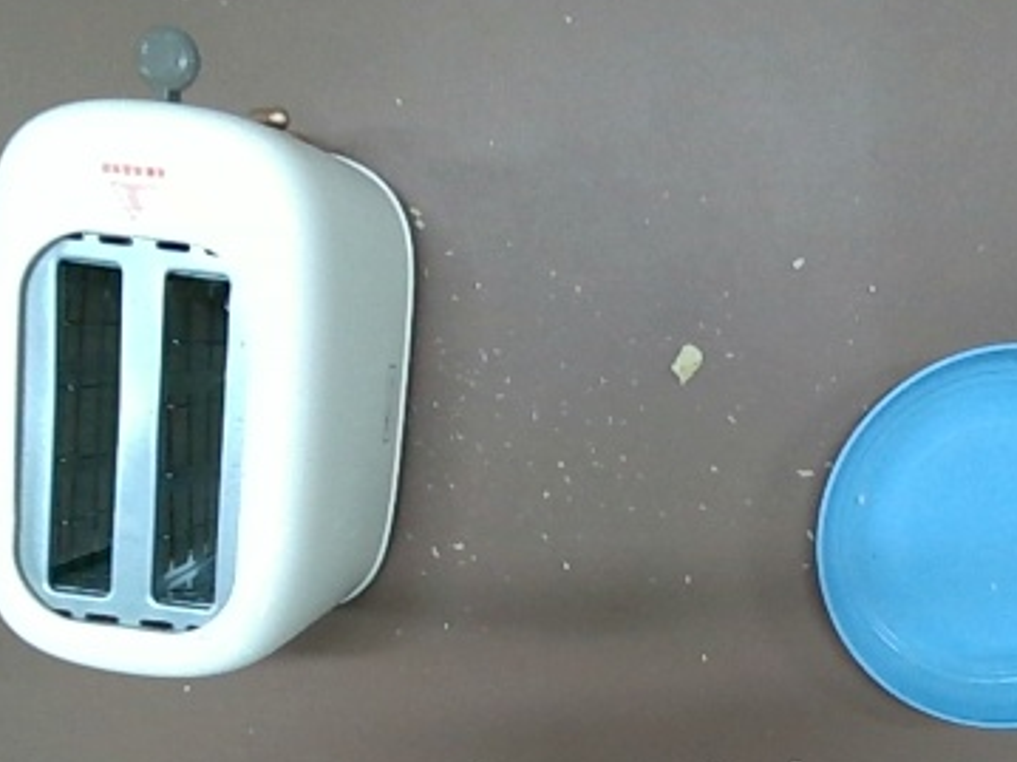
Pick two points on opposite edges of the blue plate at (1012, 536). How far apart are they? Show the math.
Physical size ≈ 19.7 cm
Edge pixels: (1012, 347), (1012, 726)
Apparent size = 726 − 347 = 379 px
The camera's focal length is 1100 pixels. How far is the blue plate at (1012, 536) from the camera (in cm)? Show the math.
Depth = focal length × physical size ÷ apparent size = 1100 × 19.7 ÷ 379 = 57.2 cm
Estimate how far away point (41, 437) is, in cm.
41.6
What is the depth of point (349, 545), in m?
0.503
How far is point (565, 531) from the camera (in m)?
0.582
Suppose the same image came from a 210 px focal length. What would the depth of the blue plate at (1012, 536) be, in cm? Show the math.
Depth = focal length × physical size ÷ apparent size = 210 × 19.7 ÷ 379 = 10.9 cm
